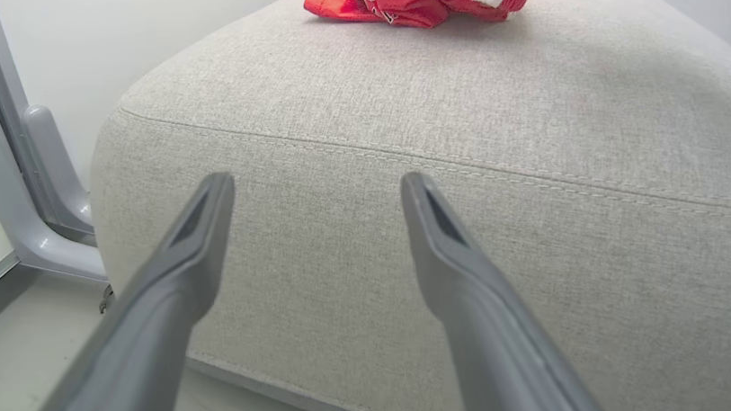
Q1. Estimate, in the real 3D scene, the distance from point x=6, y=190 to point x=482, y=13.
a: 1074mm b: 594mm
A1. b

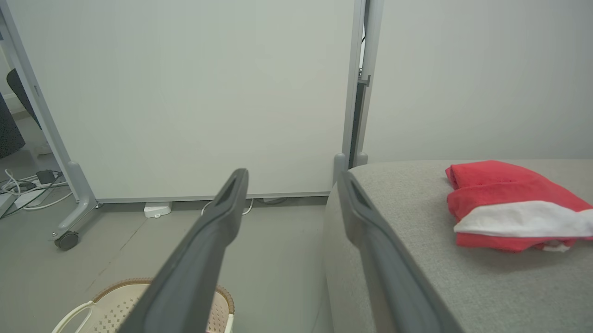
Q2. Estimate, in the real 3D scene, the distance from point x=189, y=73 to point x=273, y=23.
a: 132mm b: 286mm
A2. b

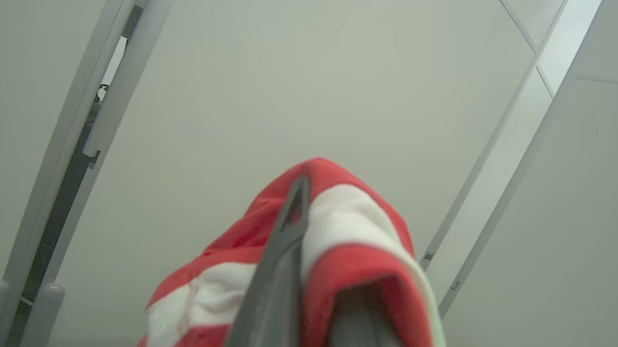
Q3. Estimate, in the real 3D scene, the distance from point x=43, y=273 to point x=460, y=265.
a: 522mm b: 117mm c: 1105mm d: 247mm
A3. c

